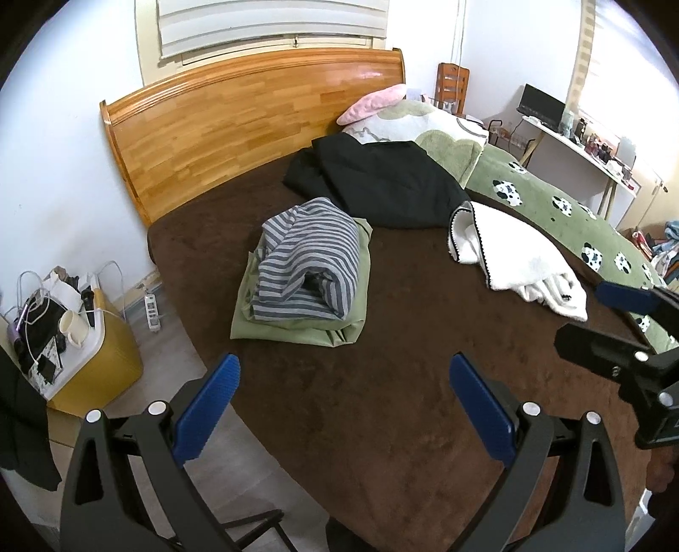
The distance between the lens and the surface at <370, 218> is 28 inches.
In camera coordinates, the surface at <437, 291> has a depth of 24 inches.
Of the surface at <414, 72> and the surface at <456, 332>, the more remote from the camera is the surface at <414, 72>.
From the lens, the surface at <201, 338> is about 20 inches away.
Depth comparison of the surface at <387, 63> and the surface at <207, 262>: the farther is the surface at <387, 63>.
